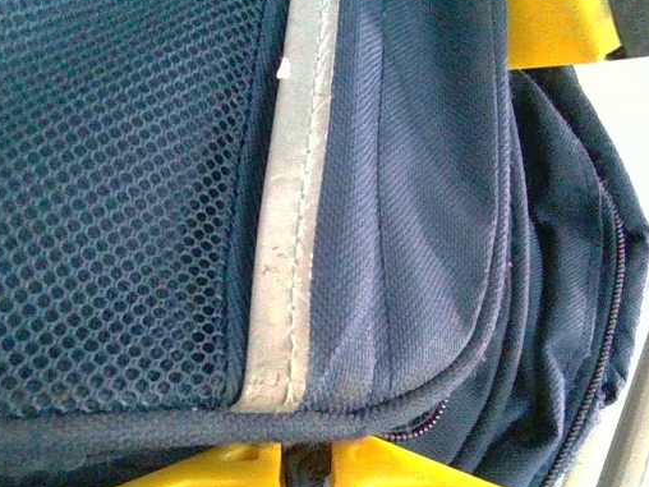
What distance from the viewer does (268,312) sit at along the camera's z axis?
73mm

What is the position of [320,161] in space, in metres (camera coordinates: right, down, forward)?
(-0.001, -0.013, 0.081)

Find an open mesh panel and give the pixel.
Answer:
(72,178)

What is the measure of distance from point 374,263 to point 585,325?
0.287ft

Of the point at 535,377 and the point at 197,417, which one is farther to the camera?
the point at 535,377

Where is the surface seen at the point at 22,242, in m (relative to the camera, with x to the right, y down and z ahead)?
(-0.040, 0.000, 0.065)

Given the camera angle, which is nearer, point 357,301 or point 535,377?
point 357,301

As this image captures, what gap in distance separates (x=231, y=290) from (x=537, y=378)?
3.77 inches

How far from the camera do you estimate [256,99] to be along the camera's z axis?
0.278ft

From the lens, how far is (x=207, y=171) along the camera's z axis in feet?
0.260

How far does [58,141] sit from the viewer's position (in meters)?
0.072

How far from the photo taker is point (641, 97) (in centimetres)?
29.1

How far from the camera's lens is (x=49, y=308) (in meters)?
0.064

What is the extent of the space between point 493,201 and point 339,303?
1.72 inches

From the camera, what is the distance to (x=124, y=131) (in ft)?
0.248

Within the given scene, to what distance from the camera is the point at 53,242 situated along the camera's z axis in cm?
6.7

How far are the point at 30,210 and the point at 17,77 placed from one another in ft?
0.067

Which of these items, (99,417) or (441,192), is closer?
(99,417)
